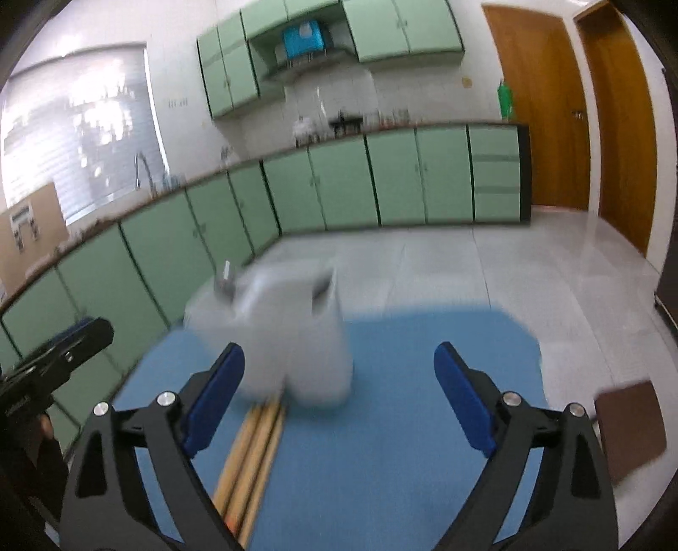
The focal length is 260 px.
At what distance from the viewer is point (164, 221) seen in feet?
4.045

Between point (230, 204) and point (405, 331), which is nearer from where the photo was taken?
point (405, 331)

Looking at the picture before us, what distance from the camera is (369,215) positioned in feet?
6.534

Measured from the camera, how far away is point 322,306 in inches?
7.89

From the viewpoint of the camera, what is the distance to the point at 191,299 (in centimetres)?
144.0

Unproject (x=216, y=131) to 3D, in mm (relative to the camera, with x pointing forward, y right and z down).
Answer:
(2126, -1260, -1483)

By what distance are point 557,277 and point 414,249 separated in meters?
0.928

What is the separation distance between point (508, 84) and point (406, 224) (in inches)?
64.49

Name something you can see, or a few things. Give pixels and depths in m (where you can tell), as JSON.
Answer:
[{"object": "blue mat", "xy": [403, 416], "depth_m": 0.213}, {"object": "brown board", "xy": [632, 428]}, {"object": "white two-compartment utensil holder", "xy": [293, 335], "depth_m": 0.200}, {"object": "metal spoon", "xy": [225, 284], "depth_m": 0.260}]

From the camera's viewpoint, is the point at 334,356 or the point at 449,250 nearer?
the point at 334,356

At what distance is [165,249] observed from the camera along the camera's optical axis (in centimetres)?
125.4

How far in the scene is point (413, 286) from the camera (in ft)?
4.221

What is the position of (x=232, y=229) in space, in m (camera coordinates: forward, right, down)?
(1.764, -0.790, -0.349)

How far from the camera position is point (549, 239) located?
53.61 inches

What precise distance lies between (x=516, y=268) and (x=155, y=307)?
6.676ft

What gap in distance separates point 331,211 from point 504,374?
78.28 inches

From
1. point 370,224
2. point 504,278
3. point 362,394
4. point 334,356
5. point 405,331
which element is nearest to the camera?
point 334,356

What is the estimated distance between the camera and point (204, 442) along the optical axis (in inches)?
2.43
